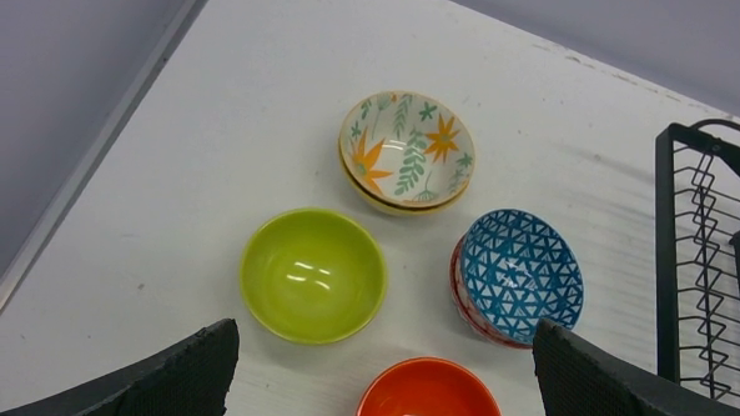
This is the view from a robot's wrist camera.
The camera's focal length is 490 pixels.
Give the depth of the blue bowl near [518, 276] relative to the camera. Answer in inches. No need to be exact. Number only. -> 18
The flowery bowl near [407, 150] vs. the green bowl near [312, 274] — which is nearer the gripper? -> green bowl
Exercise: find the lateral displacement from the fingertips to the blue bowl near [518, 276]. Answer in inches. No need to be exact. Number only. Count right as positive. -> +4
